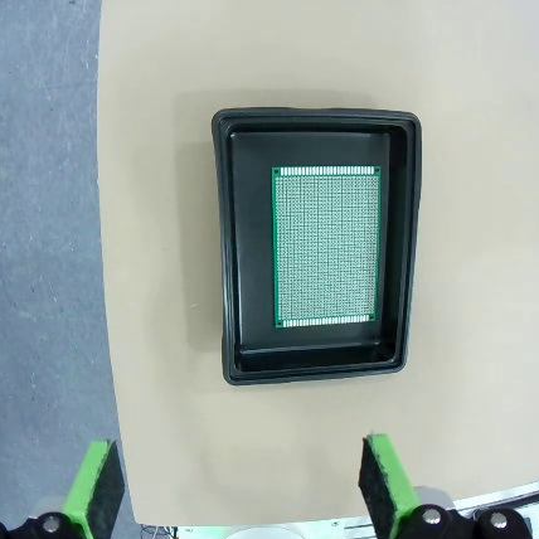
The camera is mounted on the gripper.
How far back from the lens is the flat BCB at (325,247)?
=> The flat BCB at (325,247) sits about 32.5 cm away.
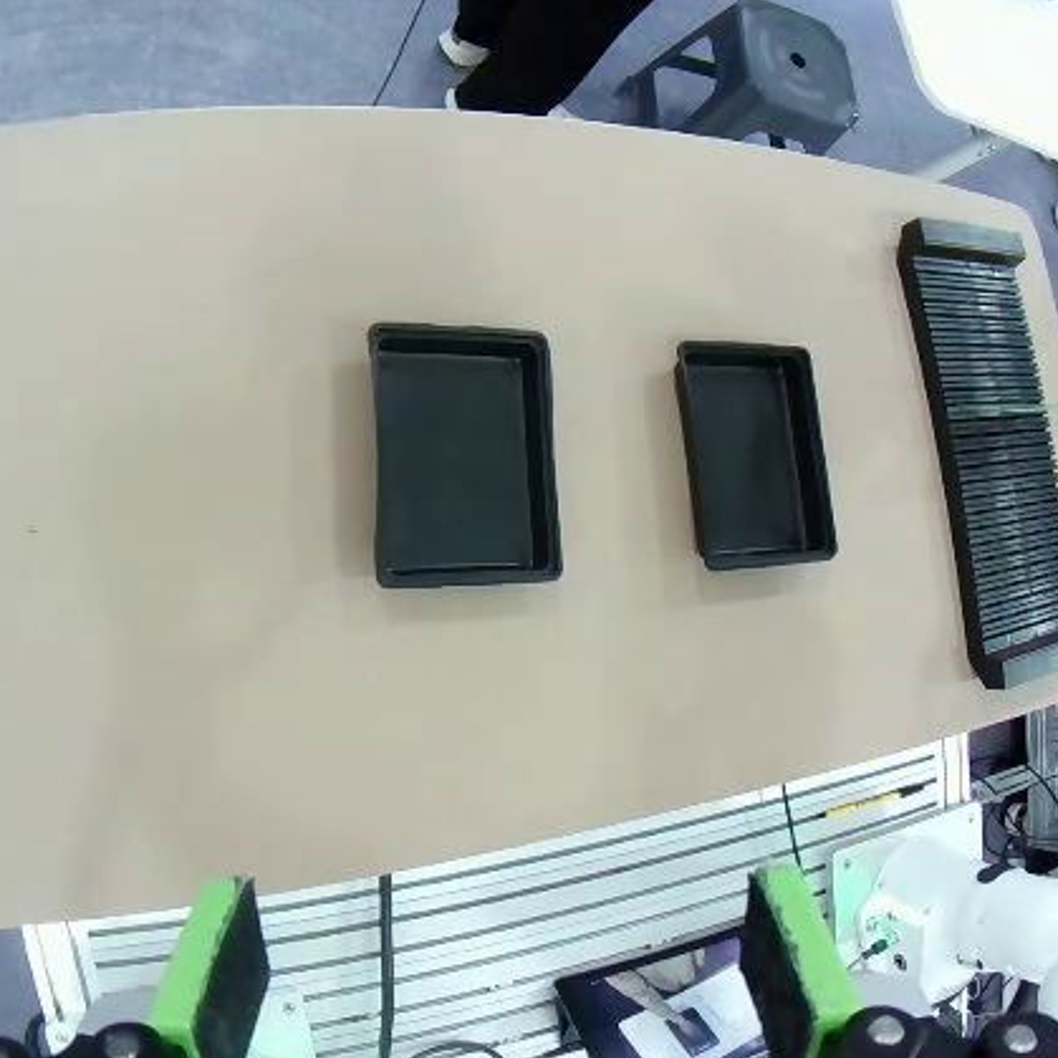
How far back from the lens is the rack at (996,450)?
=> The rack at (996,450) sits about 84.3 cm away.
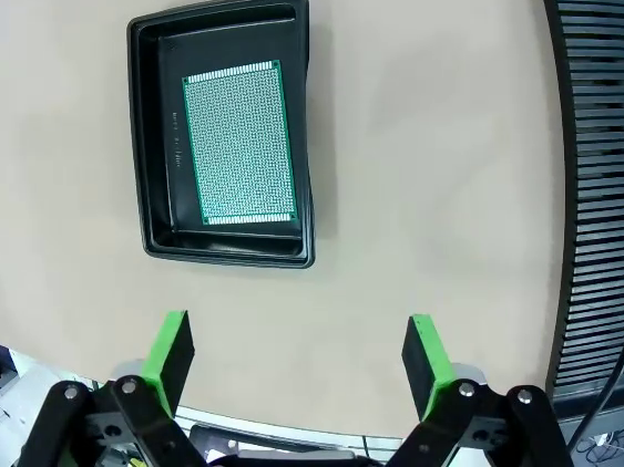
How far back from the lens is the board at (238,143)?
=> The board at (238,143) sits about 29.6 cm away.
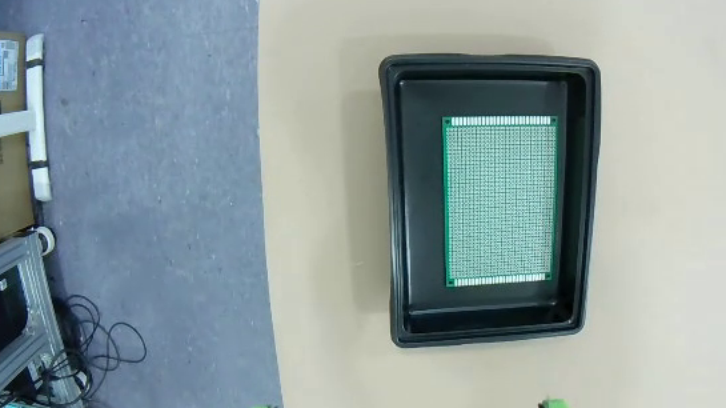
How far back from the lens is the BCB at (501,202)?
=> The BCB at (501,202) sits about 32.5 cm away.
